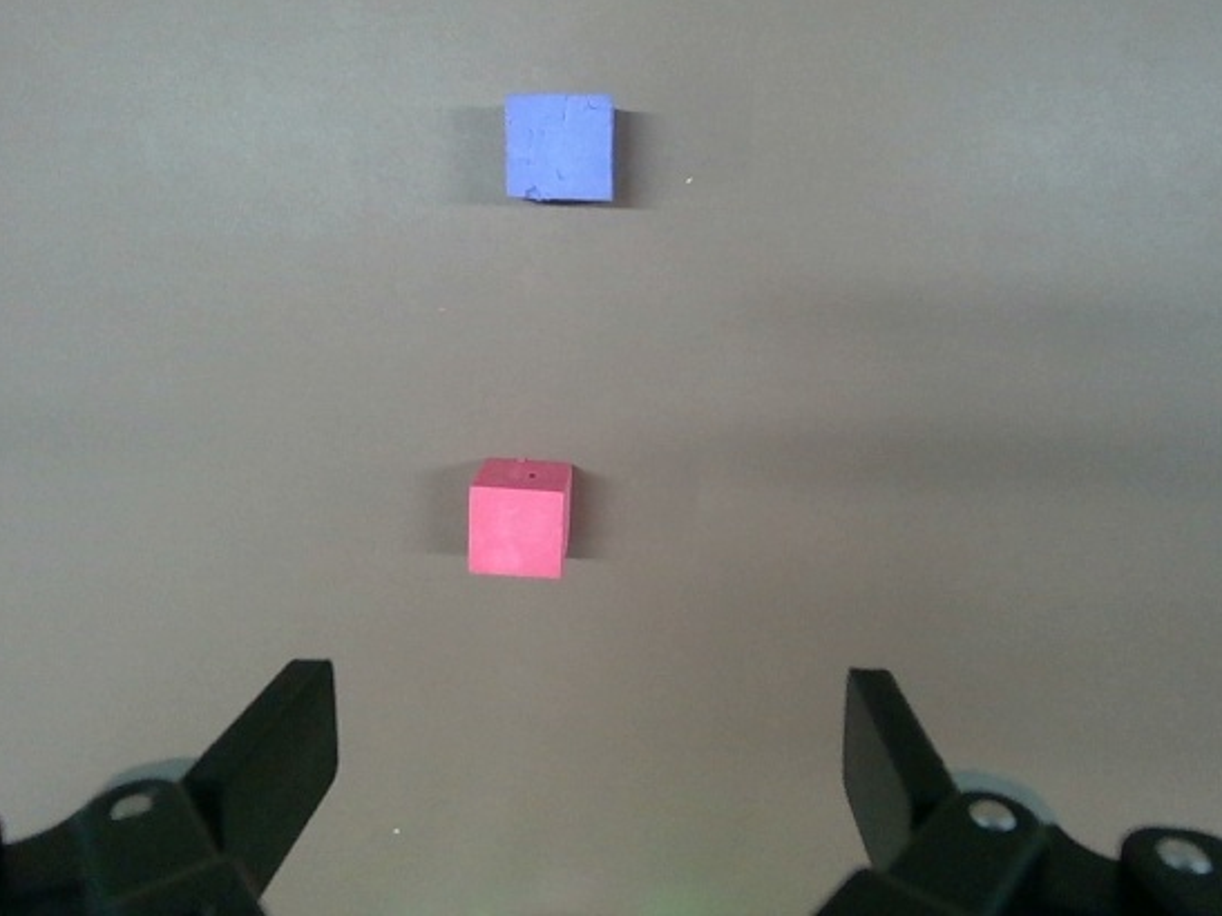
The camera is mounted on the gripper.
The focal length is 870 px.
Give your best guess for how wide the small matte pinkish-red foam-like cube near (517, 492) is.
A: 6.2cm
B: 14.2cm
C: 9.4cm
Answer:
A
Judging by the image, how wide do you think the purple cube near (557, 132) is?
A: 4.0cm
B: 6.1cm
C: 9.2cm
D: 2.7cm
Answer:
B
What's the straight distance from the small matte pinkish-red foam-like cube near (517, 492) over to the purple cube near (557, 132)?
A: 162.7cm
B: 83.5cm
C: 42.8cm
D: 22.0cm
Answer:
D
